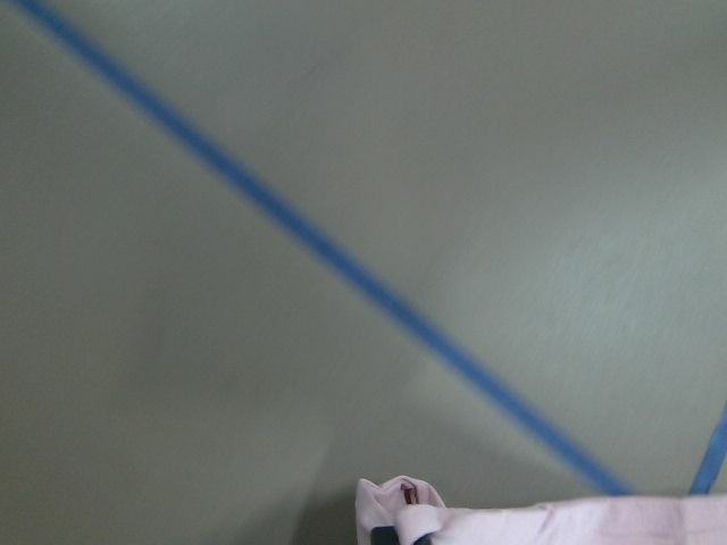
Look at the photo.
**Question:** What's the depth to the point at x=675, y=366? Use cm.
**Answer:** Roughly 25.4 cm

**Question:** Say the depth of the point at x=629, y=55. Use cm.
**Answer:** Roughly 30.3 cm

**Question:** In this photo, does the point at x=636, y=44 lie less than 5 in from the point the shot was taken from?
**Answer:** No

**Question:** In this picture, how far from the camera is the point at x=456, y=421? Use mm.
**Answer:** Roughly 226 mm

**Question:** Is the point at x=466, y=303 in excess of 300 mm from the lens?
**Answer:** No

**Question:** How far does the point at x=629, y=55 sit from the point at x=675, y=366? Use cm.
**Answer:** Roughly 17.8 cm

